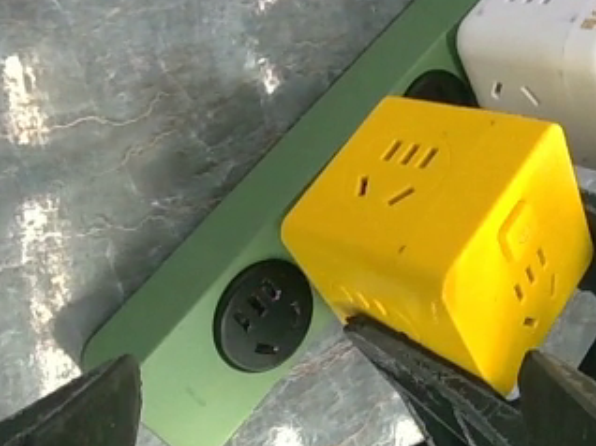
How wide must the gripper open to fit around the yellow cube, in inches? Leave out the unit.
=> 3.2
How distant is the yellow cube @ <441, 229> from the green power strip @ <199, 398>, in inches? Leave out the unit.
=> 3.6
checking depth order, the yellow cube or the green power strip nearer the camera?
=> yellow cube
